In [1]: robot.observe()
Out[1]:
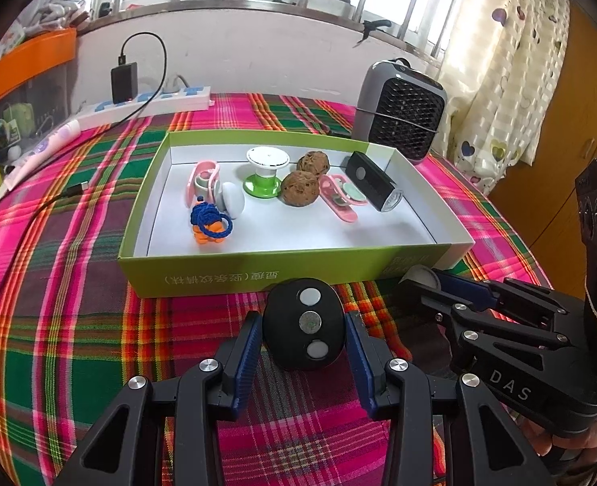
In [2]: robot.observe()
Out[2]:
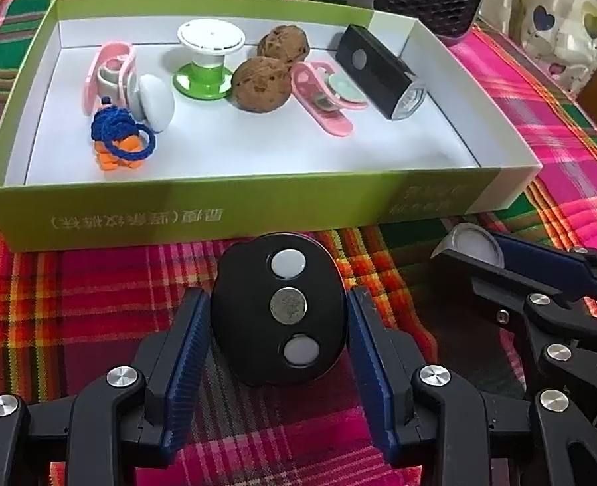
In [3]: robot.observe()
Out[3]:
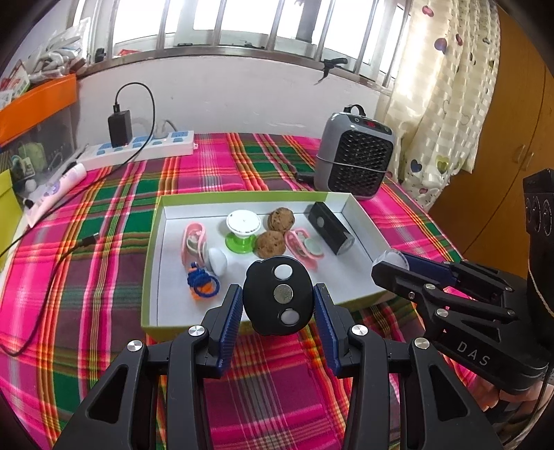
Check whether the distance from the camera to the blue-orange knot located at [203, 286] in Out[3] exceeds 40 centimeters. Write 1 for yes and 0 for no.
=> 0
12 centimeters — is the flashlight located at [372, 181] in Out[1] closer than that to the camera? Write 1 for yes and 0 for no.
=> 0
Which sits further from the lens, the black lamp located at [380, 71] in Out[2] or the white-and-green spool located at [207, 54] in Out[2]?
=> black lamp
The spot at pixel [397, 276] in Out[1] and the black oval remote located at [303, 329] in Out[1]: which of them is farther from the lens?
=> spot at pixel [397, 276] in Out[1]
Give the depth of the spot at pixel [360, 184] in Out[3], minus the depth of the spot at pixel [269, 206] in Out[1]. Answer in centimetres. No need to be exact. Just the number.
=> 11
